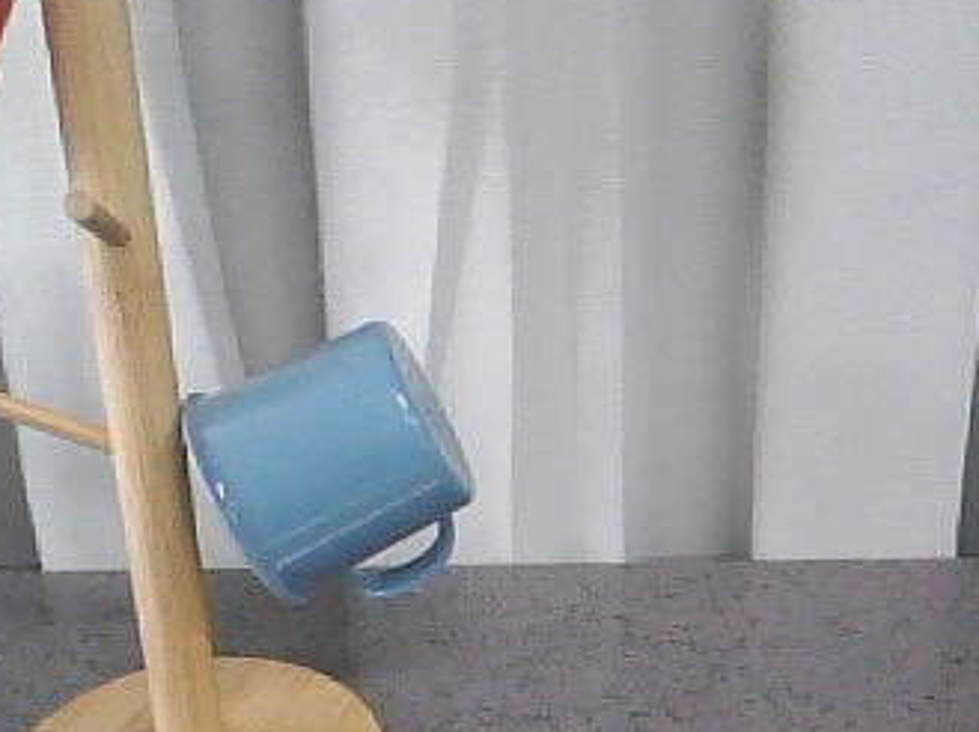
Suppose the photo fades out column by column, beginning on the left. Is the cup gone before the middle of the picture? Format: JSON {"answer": "yes"}
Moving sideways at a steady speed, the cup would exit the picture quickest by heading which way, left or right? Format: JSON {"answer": "left"}
